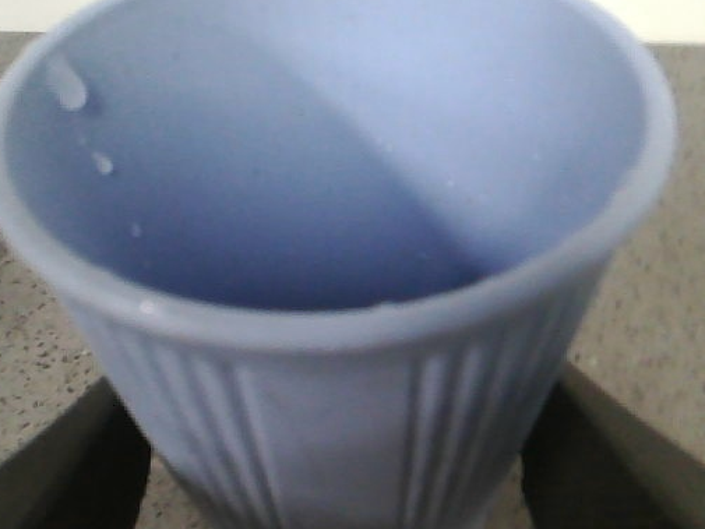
the point at column 201, row 436 distance from viewpoint ... 8.1cm
farther one between the point at column 169, row 337 and the point at column 239, row 190 ... the point at column 239, row 190
closer to camera (the point at column 90, row 325 vs the point at column 159, row 257) ... the point at column 90, row 325
